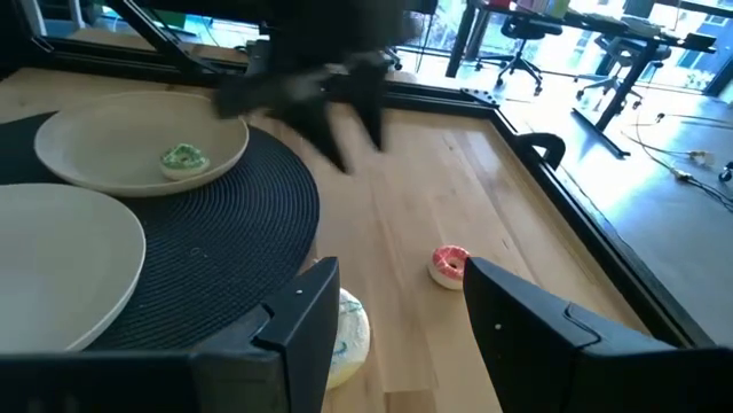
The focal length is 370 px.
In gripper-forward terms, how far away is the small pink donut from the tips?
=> 8.7 in
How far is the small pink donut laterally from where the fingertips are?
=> right by 2.5 in
